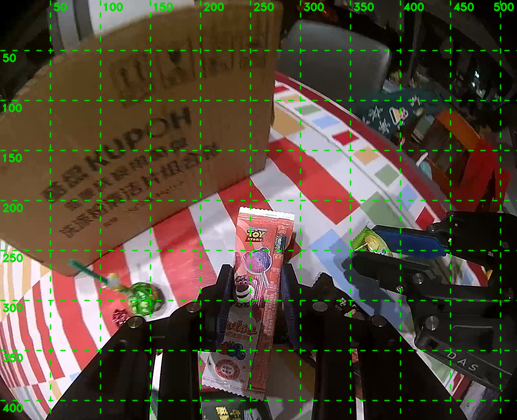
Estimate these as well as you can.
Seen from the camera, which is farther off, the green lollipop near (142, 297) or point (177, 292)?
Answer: point (177, 292)
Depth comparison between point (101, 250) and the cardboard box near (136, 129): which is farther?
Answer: point (101, 250)
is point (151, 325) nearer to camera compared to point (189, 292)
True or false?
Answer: True.
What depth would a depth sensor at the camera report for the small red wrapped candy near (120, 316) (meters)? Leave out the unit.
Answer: 0.106
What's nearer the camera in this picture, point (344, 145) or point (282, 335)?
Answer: point (282, 335)
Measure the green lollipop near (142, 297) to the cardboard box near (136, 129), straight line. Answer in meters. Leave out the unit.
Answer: 0.103
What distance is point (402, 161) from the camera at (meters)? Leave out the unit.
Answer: 0.212
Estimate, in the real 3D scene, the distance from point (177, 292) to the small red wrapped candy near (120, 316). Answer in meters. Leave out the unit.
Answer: 0.051
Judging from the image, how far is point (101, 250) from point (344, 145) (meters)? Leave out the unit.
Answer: 0.281
